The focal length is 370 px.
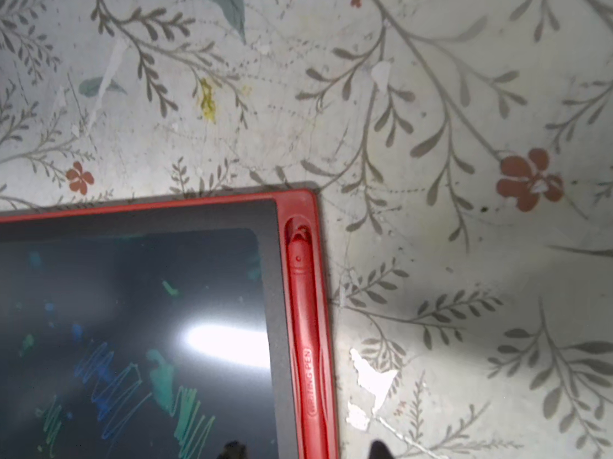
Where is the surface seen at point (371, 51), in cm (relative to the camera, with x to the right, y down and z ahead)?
(2.2, -5.5, 12.7)

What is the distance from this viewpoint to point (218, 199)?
0.145m

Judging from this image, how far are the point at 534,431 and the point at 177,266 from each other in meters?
0.145

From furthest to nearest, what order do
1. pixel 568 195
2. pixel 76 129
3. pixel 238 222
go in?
pixel 76 129
pixel 238 222
pixel 568 195

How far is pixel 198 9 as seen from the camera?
0.144 meters

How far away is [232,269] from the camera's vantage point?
0.147 meters

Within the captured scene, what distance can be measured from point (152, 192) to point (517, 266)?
14.2 cm

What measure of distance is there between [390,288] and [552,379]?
0.060 m

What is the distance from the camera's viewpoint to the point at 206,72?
0.145 meters

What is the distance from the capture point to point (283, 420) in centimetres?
14.9

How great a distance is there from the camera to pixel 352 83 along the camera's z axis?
0.130m

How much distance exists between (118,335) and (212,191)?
7.8 centimetres

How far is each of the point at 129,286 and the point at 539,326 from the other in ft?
0.526

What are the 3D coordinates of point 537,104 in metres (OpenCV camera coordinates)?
(0.071, -0.035, 0.115)

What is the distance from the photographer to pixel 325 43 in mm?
131

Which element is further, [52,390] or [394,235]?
[52,390]

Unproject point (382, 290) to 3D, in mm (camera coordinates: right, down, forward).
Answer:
(28, 21, 135)

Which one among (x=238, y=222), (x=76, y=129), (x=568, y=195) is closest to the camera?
(x=568, y=195)

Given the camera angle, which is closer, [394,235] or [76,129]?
[394,235]

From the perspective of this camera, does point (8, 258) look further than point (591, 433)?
Yes

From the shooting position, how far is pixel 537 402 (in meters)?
0.123

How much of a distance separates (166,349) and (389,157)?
11.9cm

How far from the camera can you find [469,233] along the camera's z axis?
0.408 ft
